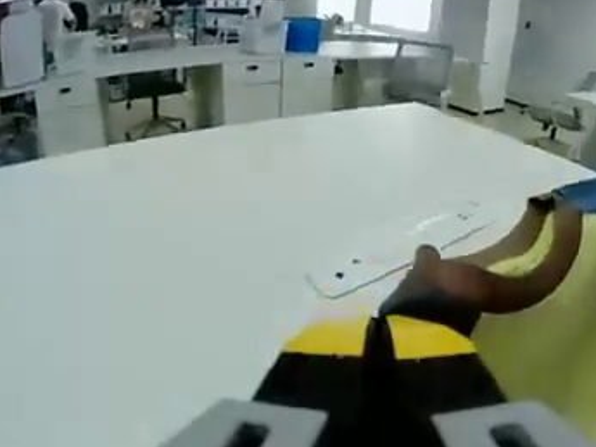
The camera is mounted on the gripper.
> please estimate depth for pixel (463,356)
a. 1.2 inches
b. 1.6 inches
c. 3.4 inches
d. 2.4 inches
c.
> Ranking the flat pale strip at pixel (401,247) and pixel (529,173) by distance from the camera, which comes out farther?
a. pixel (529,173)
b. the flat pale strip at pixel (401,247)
a.
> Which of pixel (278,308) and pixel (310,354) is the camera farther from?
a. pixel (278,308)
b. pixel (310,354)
a.
